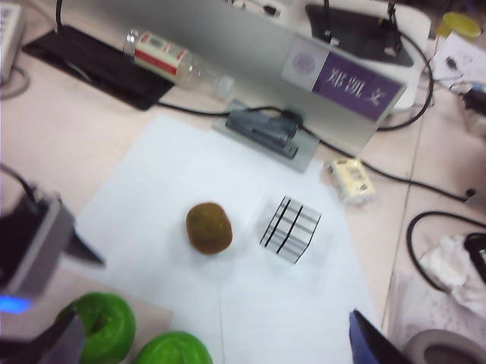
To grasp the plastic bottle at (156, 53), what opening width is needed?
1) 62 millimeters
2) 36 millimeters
1
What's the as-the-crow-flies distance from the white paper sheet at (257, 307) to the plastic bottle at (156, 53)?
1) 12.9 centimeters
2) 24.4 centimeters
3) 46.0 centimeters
3
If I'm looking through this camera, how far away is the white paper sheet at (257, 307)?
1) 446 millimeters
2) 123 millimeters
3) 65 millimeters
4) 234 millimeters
1
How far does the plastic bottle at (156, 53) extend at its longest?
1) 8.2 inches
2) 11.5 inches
1
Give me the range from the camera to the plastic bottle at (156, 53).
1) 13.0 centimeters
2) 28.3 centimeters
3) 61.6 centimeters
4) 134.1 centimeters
3
